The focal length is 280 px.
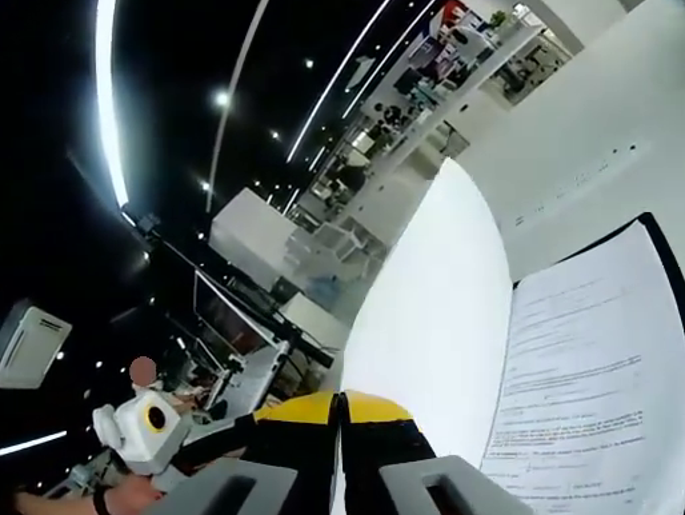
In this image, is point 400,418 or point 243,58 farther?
point 243,58

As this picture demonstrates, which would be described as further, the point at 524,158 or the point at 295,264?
the point at 295,264

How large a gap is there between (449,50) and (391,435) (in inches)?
196.36

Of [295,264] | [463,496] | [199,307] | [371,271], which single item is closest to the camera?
[463,496]

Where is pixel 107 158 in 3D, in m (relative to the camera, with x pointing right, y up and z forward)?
(-1.671, 0.747, 1.400)

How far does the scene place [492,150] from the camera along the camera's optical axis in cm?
65.4

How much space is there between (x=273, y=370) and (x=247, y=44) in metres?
2.968

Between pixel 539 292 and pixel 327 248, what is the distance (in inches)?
134.84

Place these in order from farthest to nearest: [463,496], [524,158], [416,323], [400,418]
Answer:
1. [524,158]
2. [416,323]
3. [400,418]
4. [463,496]

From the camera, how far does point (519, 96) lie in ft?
9.700

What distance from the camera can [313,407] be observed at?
9.1cm

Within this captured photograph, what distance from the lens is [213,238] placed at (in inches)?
183.24

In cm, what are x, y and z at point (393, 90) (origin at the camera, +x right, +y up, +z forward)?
(103.3, 332.0, 481.7)

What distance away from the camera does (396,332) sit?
13.2cm

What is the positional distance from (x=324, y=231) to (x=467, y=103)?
7.372ft

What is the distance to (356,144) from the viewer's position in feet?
16.352

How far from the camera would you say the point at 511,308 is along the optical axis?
267 millimetres

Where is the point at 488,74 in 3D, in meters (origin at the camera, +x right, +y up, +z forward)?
(1.098, 1.385, 1.572)

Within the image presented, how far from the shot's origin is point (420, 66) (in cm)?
392.5

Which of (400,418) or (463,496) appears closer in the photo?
(463,496)

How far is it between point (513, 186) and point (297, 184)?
5.300 metres

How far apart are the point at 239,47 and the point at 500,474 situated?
11.052 ft

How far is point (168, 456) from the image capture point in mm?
174
